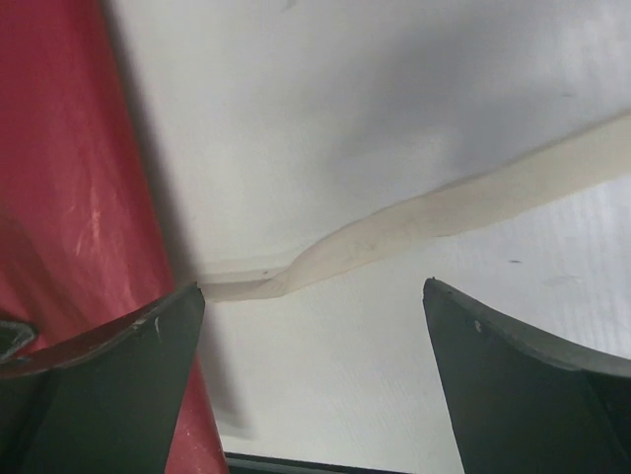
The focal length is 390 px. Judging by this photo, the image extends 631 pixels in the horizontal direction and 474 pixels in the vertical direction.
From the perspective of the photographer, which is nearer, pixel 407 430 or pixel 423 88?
pixel 423 88

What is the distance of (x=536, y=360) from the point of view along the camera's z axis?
74 mm

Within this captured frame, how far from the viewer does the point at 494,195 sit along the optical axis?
191 mm

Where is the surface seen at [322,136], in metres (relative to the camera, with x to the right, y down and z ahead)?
(0.004, -0.058, 0.213)

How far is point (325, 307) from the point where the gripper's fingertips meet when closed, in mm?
124

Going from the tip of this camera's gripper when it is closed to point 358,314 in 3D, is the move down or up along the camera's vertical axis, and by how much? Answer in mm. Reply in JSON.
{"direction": "down", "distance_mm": 31}

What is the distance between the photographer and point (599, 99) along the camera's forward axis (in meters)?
0.16

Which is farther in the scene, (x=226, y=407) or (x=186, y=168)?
(x=226, y=407)

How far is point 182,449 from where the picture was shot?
0.33m

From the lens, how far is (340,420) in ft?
1.06

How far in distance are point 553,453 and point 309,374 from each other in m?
0.26

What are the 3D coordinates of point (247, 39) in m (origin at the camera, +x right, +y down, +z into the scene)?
(-0.036, -0.108, 0.204)

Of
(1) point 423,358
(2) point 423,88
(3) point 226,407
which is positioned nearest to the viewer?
(2) point 423,88

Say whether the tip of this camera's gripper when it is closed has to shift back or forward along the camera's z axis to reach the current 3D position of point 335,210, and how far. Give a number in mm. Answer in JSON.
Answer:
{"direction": "forward", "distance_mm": 82}

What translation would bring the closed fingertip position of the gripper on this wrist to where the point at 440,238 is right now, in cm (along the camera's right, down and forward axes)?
(7.0, -2.0, 6.3)

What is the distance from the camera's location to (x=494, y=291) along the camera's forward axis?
0.21m

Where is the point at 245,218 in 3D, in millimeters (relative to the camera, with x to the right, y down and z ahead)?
(-48, -16, 263)

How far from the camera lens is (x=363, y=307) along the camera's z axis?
0.26 meters

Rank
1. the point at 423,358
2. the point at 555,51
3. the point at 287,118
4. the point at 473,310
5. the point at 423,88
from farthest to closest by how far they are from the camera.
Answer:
the point at 423,358 > the point at 287,118 > the point at 423,88 > the point at 555,51 > the point at 473,310

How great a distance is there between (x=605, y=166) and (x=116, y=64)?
280mm

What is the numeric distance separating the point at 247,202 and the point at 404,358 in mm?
149

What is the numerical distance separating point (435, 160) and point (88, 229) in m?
0.25

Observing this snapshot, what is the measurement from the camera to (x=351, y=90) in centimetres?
19.5

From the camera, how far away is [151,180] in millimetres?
278

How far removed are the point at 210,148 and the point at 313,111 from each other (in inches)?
3.06

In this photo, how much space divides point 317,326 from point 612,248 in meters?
0.18

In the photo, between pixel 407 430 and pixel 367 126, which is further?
pixel 407 430
